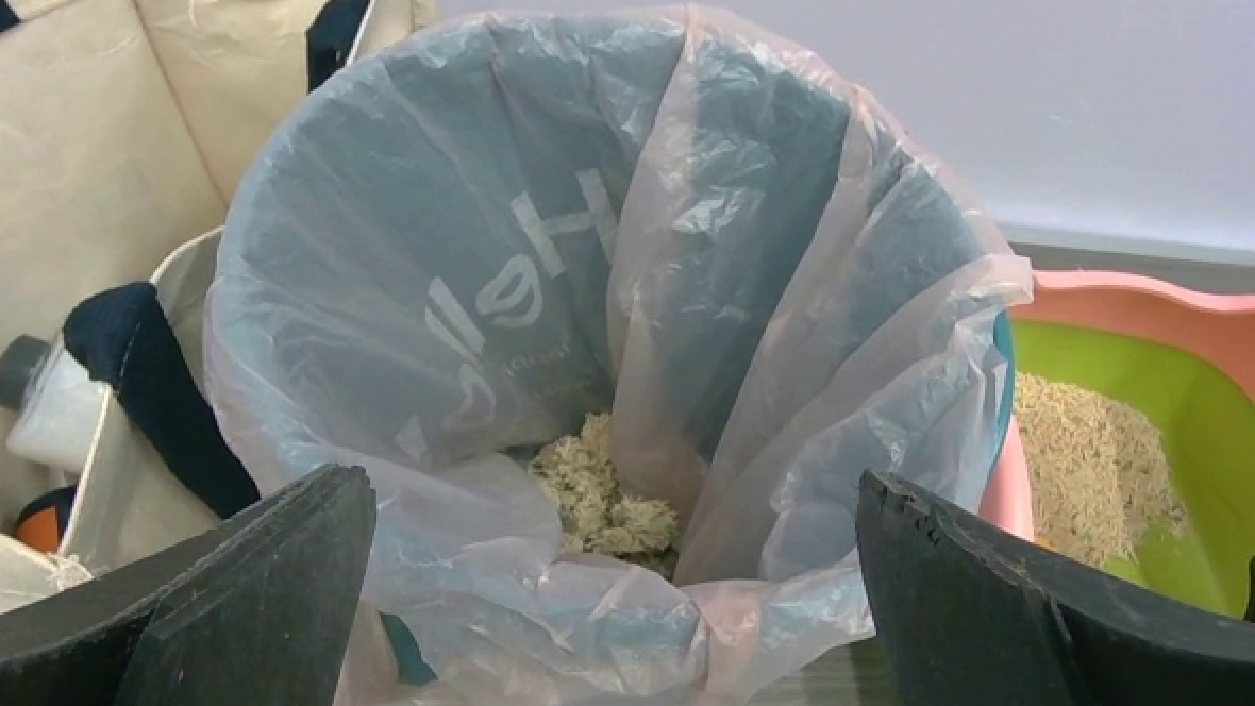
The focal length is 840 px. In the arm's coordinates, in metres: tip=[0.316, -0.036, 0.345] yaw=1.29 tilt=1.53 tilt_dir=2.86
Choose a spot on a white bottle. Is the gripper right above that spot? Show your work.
White bottle: at (41, 383)
Where the gripper would land: (580, 599)
Offset right in the picture ≈ -0.235 m
Offset up in the picture ≈ 0.159 m
Picture right, in the arm's axes = (cos(yaw), sin(yaw)) = (cos(1.29), sin(1.29)) = (0.277, 0.961)
Picture up, in the arm's axes = (-sin(yaw), cos(yaw)) = (-0.961, 0.277)
Move = offset right × picture right + offset up × picture up = -0.235 × (0.277, 0.961) + 0.159 × (-0.961, 0.277) = (-0.218, -0.182) m
Target = tip + move = (0.316, -0.036) + (-0.218, -0.182) = (0.098, -0.218) m
Length of the move = √((-0.218)² + (-0.182)²) = 0.284 m
Lined up (within 0.02 m)? 0.284 ≥ 0.02, so no
